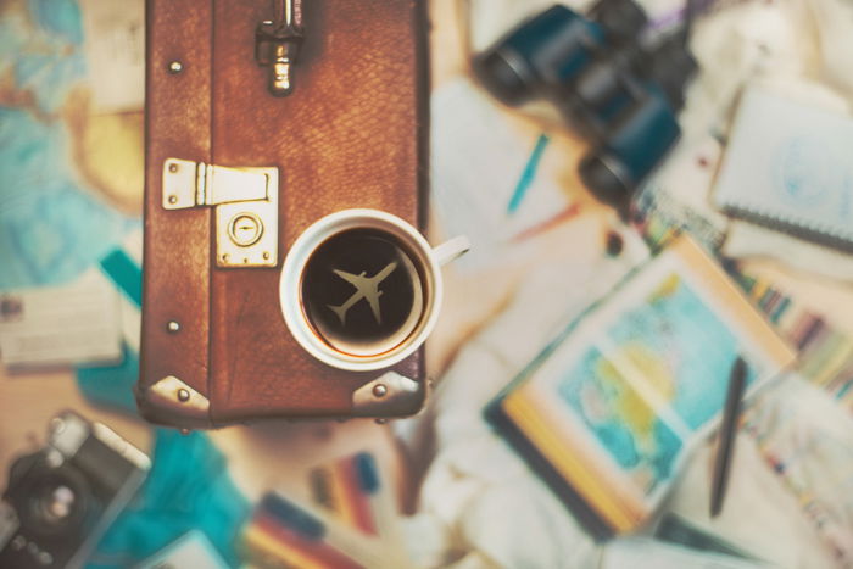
How wide is the white coffee cup, for grasping purposes? -> The real width of the white coffee cup is roughly 0.100 m.
What's the end-to-end length of the black pen? -> The actual length of the black pen is close to 0.128 m.
What's nearer the camera in this picture, the black pen or the white coffee cup? -> The nearer to the camera, of the black pen and the white coffee cup, is the white coffee cup.
To grasp the suitcase latch, what opening width is needed? -> The suitcase latch is approximately 0.074 m in width.
Tell me if the camera lens at pixel <56, 501> would slide into a 0.14 m opening without touching the sides. Write 1 for yes and 0 for no. -> 1
From the camera, how far is the suitcase latch? -> The estimated depth of the suitcase latch from the camera is 0.729 m.
What's the distance to the camera lens at pixel <56, 501> from the camera position? -> Relative to the camera, the camera lens at pixel <56, 501> sits at a depth of 0.831 m.
Judging by the image, how wide do you think the black pen is? -> The width across the black pen works out to 0.011 m.
